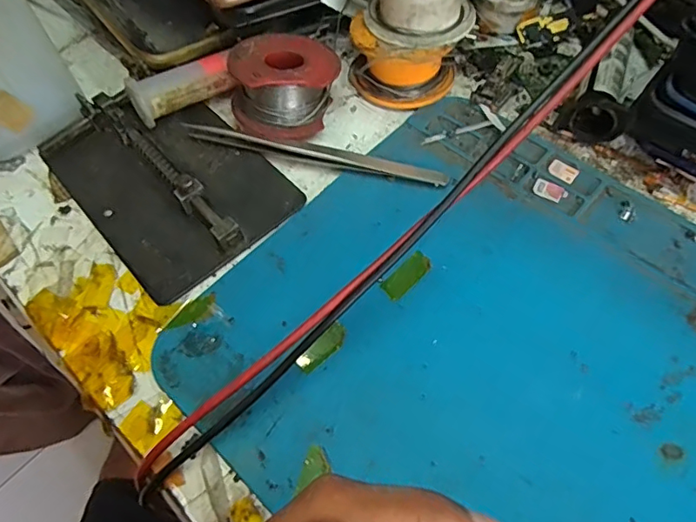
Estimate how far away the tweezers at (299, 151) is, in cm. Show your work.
Edge pixels: (182, 125), (449, 179)
Physical size across the view ≈ 13.0 cm
Apparent size = √((449 − 182)² + (179 − 125)²) = 272 px
Focal length ≈ 520 px
Distance = focal length × physical size ÷ apparent size = 520 × 13.0 ÷ 272 = 24.9 cm
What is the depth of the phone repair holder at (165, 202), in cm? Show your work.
Edge pixels: (113, 104), (236, 257)
Physical size across the view ≈ 9.1 cm
Apparent size = √((236 − 113)² + (257 − 104)²) = 196 px
Distance = focal length × physical size ÷ apparent size = 520 × 9.1 ÷ 196 = 24.1 cm
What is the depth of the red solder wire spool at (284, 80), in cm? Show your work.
Edge pixels: (227, 70), (340, 70)
Physical size across the view ≈ 5.5 cm
Apparent size = 340 − 227 = 113 px
Distance = focal length × physical size ÷ apparent size = 520 × 5.5 ÷ 113 = 25.3 cm
